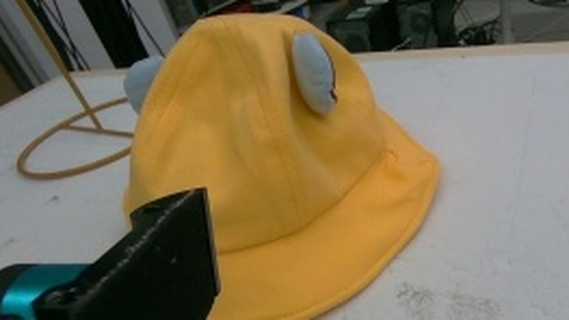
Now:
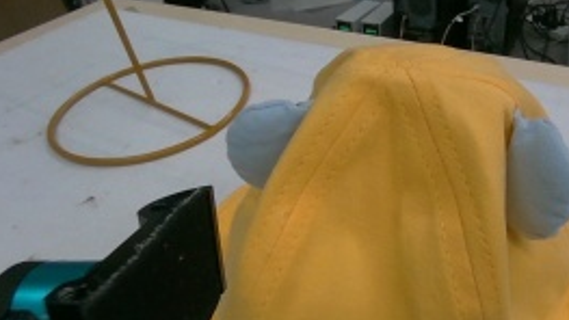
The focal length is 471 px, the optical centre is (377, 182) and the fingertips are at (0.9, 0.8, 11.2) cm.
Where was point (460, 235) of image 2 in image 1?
[257, 100]
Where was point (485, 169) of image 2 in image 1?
[267, 61]
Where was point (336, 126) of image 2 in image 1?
[184, 60]
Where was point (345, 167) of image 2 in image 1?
[195, 85]
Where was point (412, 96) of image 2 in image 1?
[226, 34]
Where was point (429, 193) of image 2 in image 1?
[243, 86]
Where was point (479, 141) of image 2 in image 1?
[262, 47]
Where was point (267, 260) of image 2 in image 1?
[148, 140]
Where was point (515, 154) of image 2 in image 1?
[292, 55]
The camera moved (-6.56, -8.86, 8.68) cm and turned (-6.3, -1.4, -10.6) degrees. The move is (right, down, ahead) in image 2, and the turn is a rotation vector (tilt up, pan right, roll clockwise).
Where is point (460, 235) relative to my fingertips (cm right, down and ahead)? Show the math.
Match in image 1: (257, 100)
Lens distortion: small
With the camera's turn undone = (257, 100) rotated by (6.3, 1.4, 10.6) degrees = (288, 26)
Shift in y = 26 − 235 = -209 px
Pixels from centre = 26 − 182 = -156 px
Depth = (focal length × move down − pixels from centre × move ahead) / shift = (471 × (-8.86) − (-156) × 8.68) / (-209) = (-4173.06 − (-1354.08)) / (-209) = -2818.98 / (-209) = 13.5 cm
Right of the camera = (x − centre x) × depth / focal length = (460 − 377) × 13.5 / 471 = 2.4 cm
Down from the camera = (y − centre y) × depth / focal length = (235 − 182) × 13.5 / 471 = 1.5 cm
Offset = (right, down, depth) − fingertips = (2.4, 1.5, 13.5) − (0.9, 0.8, 11.2) = (1.5, 0.7, 2.3) cm
Between the fingers? no
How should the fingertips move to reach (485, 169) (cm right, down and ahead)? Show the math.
Match in image 1: (267, 61)
Lens distortion: small
With the camera's turn undone = (267, 61) rotated by (6.3, 1.4, 10.6) degrees = (305, -13)
Shift in y = -13 − 169 = -182 px
Pixels from centre = -13 − 182 = -195 px
Depth = (focal length × move down − pixels from centre × move ahead) / shift = (471 × (-8.86) − (-195) × 8.68) / (-182) = (-4173.06 − (-1692.6)) / (-182) = -2480.46 / (-182) = 13.6 cm
Right of the camera = (x − centre x) × depth / focal length = (485 − 377) × 13.6 / 471 = 3.1 cm
Down from the camera = (y − centre y) × depth / focal length = (169 − 182) × 13.6 / 471 = -0.4 cm
Offset = (right, down, depth) − fingertips = (3.1, -0.4, 13.6) − (0.9, 0.8, 11.2) = (2.2, -1.2, 2.4) cm
Between the fingers? no
